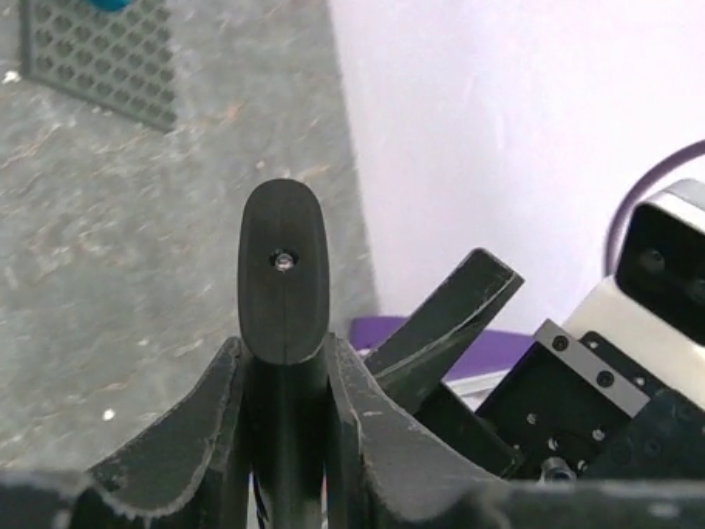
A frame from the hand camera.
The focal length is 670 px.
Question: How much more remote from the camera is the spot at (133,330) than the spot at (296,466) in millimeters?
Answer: 306 mm

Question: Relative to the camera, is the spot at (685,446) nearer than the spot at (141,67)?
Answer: yes

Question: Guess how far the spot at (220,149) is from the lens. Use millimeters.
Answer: 547 mm

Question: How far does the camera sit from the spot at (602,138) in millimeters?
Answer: 776 mm

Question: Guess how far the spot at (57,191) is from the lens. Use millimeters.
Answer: 379 mm

